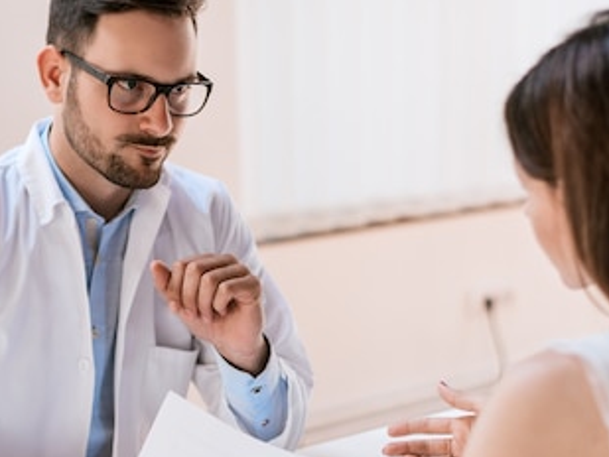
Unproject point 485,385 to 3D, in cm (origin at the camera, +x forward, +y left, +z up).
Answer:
(466, -55, -47)

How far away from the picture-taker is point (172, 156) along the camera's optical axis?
359cm

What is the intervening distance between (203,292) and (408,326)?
2545 millimetres

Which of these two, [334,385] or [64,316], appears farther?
[334,385]

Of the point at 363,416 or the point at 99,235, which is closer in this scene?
the point at 99,235

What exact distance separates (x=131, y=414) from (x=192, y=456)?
1.81 ft

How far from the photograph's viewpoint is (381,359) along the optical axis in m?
4.32

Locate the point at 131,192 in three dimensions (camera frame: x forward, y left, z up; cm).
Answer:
(218, 25, 5)

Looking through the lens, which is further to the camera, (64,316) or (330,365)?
(330,365)

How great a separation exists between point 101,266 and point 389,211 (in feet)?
7.30

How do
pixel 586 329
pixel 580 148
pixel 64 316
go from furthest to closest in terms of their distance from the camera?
pixel 586 329 > pixel 64 316 > pixel 580 148

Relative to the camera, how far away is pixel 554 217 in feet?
4.03

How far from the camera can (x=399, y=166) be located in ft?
14.1

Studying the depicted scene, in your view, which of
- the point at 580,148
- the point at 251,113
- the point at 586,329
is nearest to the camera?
the point at 580,148

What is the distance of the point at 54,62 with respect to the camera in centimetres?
210

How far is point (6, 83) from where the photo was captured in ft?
10.7

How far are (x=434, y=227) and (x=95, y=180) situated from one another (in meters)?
2.37

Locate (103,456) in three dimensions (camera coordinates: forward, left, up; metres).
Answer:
(2.14, 0.28, -0.32)

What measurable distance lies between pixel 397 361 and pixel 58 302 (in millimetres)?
2390

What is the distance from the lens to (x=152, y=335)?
7.12 ft

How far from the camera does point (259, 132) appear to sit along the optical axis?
3995mm

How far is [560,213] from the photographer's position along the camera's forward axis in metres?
1.22

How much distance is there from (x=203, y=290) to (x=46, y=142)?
0.42m
